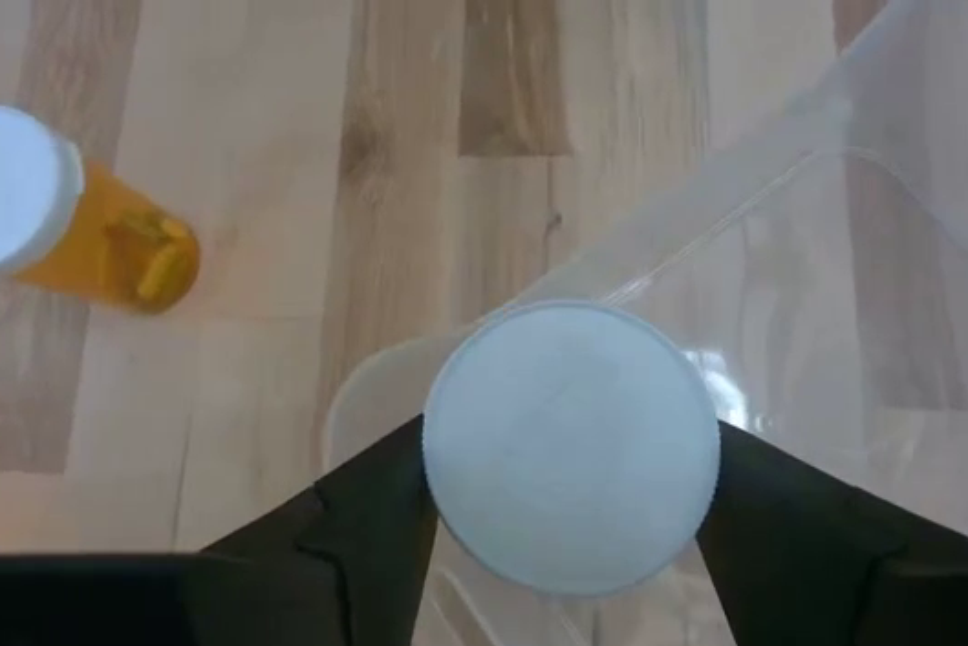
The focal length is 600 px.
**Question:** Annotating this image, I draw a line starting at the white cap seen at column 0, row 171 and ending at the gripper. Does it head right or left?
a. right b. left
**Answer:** a

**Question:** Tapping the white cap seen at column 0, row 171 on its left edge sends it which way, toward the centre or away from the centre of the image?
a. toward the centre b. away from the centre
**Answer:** a

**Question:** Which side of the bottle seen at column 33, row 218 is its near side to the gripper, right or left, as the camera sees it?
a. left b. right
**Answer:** b

